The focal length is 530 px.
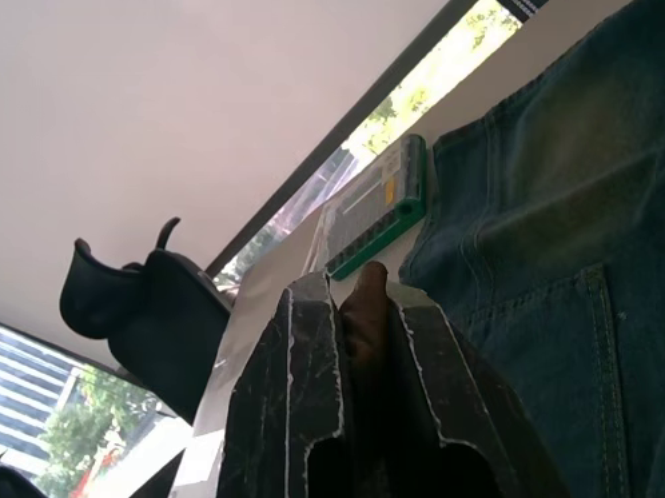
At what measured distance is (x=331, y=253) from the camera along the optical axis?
1.928 ft

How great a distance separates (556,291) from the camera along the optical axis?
30.7 cm

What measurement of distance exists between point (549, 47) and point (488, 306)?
0.242 meters

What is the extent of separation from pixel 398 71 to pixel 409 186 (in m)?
0.329

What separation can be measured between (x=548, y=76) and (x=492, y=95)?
0.081 m

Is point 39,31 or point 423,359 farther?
point 39,31

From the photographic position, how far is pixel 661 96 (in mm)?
303

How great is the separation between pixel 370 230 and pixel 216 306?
0.468m

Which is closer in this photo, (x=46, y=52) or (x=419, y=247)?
(x=419, y=247)

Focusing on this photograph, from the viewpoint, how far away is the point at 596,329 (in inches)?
10.69

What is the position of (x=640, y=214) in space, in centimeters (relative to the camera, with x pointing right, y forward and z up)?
(16.2, 27.8, 1.8)

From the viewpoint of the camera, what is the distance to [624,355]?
252 millimetres

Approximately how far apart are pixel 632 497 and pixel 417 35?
2.110 feet

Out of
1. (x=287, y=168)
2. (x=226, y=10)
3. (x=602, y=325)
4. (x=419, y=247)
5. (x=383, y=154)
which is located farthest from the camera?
(x=287, y=168)

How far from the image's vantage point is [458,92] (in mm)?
556

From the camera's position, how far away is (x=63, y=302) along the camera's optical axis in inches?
39.90

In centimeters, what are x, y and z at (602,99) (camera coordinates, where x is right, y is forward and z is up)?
(17.8, 34.5, 9.9)

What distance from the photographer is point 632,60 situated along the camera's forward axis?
1.103 ft

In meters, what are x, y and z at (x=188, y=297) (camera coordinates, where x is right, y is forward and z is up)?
(-0.269, 0.976, -0.091)

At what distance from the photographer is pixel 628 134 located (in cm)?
31.3

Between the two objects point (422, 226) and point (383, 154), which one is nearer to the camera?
point (422, 226)

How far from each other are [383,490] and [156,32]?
87.0cm

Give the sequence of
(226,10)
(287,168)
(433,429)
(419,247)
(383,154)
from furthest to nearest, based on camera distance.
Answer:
(287,168) > (226,10) > (383,154) > (419,247) > (433,429)
